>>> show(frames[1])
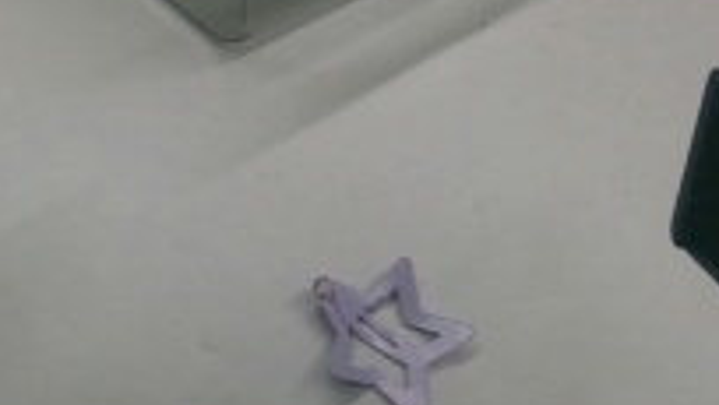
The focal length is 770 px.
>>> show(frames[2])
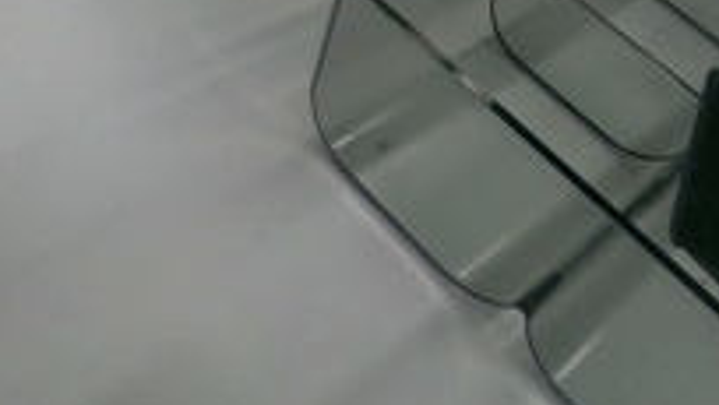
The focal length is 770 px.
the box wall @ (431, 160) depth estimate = 0.143 m
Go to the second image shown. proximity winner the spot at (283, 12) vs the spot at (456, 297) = The spot at (456, 297)
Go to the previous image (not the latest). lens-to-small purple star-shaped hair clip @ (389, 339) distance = 0.146 m
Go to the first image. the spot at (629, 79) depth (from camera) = 0.203 m
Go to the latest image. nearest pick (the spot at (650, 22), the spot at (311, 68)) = The spot at (311, 68)
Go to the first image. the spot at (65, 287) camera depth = 0.140 m
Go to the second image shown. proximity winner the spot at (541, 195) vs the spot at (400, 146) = The spot at (541, 195)
